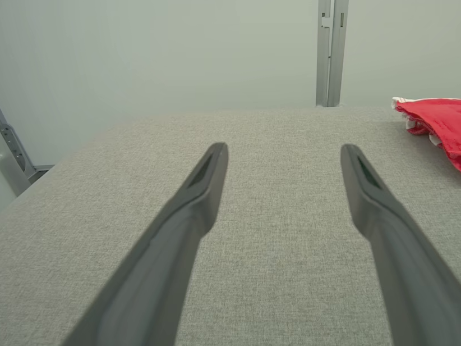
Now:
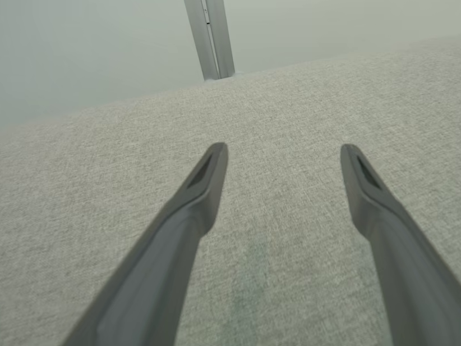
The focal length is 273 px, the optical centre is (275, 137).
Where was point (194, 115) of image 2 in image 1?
[330, 123]
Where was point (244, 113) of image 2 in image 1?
[359, 127]
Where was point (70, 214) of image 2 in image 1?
[281, 152]
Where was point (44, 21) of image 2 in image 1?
[229, 51]
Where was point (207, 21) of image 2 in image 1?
[329, 64]
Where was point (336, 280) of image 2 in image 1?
[397, 193]
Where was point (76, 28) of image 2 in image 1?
[245, 58]
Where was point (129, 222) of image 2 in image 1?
[308, 159]
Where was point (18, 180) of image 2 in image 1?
[249, 135]
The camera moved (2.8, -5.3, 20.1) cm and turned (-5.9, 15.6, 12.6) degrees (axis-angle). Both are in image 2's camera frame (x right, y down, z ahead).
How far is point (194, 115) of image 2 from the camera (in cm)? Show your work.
Match in image 1: (330, 123)
Lens distortion: small
Corrected for the turn = (330, 123) rotated by (5.9, -15.6, -12.6) degrees = (248, 92)
Disparity in x = 248 - 194 = 54 px
Pixels from centre = 248 - 275 = -27 px
Depth = (focal length · move right - pixels from centre · move ahead) / disparity = (273 · 2.8 - (-27) · 20.1) / 54 = (764.4 - (-542.7)) / 54 = 1307.1 / 54 = 24.2 cm
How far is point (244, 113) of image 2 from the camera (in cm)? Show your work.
Match in image 1: (359, 127)
Lens distortion: small
Corrected for the turn = (359, 127) rotated by (5.9, -15.6, -12.6) degrees = (276, 90)
Disparity in x = 276 - 244 = 32 px
Pixels from centre = 276 - 275 = 1 px
Depth = (focal length · move right - pixels from centre · move ahead) / disparity = (273 · 2.8 - 1 · 20.1) / 32 = (764.4 - 20.1) / 32 = 744.3 / 32 = 23.3 cm
